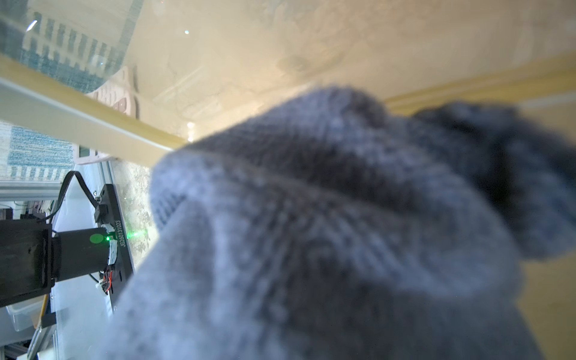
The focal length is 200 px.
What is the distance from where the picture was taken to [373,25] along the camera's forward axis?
117mm

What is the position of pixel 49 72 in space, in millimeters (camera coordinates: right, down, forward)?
(-438, -183, 375)

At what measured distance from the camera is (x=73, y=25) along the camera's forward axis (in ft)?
1.145

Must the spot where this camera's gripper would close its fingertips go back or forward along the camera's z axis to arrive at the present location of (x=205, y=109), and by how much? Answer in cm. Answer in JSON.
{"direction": "forward", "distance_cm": 11.2}

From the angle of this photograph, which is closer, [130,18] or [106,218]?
[106,218]

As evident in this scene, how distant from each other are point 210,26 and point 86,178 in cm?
44.8

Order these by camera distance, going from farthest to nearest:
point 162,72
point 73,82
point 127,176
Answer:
point 73,82 → point 127,176 → point 162,72

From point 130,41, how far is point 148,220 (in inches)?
10.99

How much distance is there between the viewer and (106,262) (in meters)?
0.304

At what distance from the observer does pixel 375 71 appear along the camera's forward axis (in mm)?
116

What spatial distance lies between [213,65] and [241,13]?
52 mm

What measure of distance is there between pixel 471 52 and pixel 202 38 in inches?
9.02

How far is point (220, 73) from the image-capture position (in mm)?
196

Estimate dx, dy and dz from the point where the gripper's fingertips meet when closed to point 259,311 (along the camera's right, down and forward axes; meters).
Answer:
(-0.006, -0.023, -0.050)

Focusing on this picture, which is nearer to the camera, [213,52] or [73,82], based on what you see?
[213,52]

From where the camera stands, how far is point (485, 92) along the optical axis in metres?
0.089

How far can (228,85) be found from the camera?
18.9 cm

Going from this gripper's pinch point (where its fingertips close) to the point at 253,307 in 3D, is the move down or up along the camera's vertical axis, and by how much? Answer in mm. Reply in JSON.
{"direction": "up", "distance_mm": 23}

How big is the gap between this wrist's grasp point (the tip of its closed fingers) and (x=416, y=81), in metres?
0.118

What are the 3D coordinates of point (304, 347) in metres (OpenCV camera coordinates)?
(0.004, 0.034, 0.043)

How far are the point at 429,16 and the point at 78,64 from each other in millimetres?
567

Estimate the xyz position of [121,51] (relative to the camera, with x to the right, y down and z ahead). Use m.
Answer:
(-0.308, -0.224, 0.382)

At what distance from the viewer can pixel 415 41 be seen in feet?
0.345

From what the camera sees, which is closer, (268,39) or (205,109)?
(268,39)

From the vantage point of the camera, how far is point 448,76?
0.097 m

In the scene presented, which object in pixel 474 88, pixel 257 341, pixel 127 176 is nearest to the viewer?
pixel 257 341

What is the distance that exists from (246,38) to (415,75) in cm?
14.0
